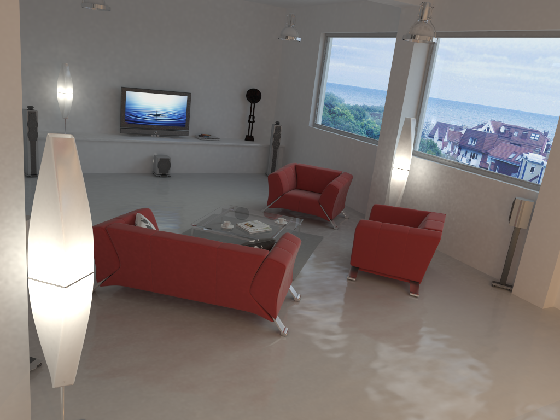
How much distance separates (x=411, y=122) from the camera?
6.84 meters

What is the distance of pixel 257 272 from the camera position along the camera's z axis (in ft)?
13.3

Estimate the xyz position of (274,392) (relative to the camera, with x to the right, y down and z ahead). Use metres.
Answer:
(-0.04, 1.30, 3.47)

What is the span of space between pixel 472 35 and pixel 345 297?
4.00 metres

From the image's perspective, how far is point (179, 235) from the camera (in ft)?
13.8

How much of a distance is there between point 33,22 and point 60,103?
1394 millimetres

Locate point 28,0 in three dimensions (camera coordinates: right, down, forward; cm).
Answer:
(-426, -354, 820)

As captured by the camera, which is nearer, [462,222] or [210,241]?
[210,241]

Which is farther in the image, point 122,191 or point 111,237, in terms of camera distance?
point 122,191

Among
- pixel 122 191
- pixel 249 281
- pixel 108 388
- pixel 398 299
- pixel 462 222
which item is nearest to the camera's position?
pixel 108 388

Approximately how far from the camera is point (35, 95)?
28.4 feet

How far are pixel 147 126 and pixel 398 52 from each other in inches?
196

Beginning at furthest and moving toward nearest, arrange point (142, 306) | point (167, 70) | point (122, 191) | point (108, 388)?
point (167, 70) > point (122, 191) > point (142, 306) > point (108, 388)

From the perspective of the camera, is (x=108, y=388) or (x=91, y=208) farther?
(x=91, y=208)

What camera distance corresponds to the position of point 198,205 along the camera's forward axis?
25.3 feet

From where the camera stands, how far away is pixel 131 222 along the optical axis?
4615 millimetres

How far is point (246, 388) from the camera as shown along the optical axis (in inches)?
137

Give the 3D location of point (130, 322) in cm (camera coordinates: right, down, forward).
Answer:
(-128, 96, 414)

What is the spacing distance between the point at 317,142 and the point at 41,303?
7597 mm

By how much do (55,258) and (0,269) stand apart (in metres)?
0.46

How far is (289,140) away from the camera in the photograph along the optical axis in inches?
415

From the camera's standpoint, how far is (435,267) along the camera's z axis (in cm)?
630

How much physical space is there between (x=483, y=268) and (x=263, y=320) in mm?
3383
